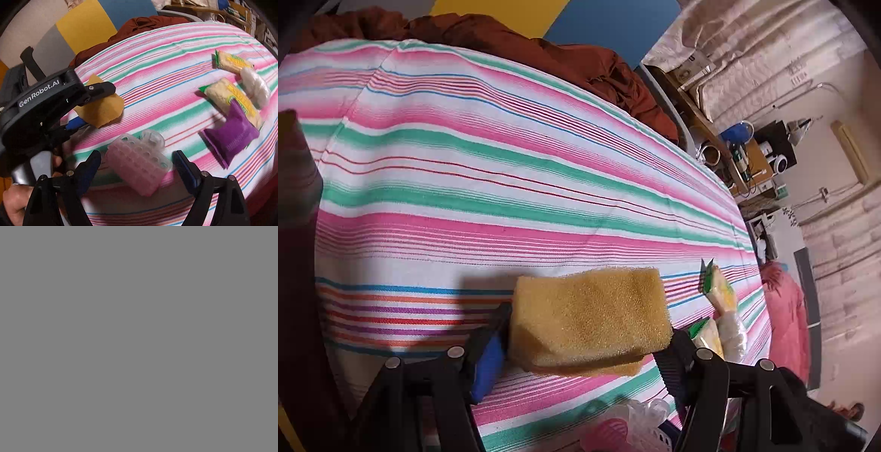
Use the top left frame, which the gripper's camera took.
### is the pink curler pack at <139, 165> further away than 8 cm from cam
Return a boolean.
True

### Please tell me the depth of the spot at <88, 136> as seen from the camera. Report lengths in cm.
16.7 cm

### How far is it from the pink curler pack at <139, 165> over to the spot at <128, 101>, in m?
0.103 m

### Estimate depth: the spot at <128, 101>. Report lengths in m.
0.170 m

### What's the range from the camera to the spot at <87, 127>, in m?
0.175 m

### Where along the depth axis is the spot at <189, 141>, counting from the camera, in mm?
115 mm

